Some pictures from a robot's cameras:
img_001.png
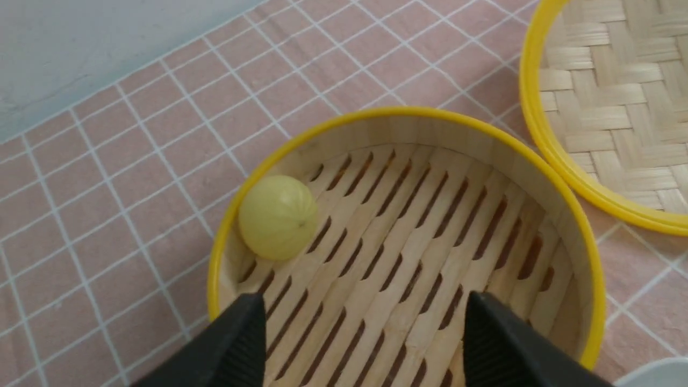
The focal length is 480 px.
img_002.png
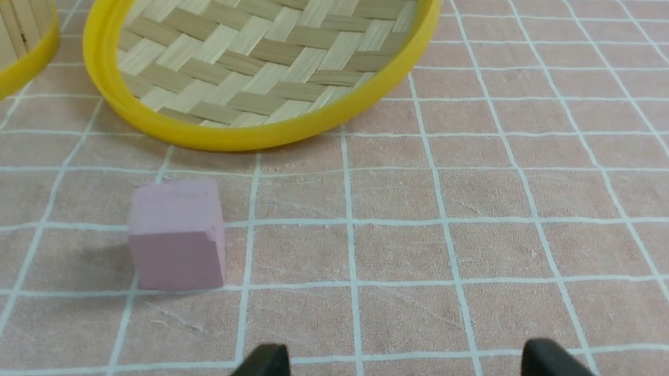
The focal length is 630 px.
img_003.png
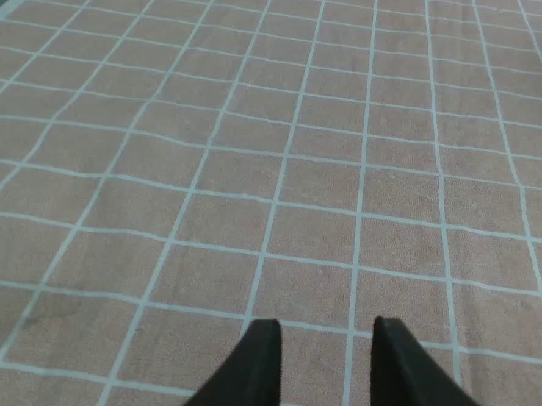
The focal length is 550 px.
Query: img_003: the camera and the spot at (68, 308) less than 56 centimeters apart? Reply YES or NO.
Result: YES
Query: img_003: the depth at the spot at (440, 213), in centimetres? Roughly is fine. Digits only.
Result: 31
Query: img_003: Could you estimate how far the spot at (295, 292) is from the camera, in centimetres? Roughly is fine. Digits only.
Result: 26
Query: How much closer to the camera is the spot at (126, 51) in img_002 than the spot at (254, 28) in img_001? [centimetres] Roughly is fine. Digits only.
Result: 6
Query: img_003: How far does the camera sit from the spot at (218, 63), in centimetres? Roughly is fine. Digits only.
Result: 41
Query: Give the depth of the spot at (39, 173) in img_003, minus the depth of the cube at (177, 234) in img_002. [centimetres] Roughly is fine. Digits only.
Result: 5
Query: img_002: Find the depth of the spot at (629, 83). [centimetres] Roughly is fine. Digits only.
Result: 42
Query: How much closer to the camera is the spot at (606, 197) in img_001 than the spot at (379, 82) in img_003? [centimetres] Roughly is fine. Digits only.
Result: 7
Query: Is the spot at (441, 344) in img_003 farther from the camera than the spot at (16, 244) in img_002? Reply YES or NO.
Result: NO
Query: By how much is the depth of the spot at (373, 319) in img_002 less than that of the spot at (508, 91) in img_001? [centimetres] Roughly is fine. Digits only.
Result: 15
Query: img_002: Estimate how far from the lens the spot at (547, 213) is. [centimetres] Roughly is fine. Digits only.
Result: 32
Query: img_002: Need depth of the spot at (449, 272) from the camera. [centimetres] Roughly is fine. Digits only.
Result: 29
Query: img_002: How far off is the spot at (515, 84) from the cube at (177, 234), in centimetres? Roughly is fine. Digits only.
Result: 26
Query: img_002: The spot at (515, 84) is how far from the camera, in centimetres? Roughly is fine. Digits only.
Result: 42
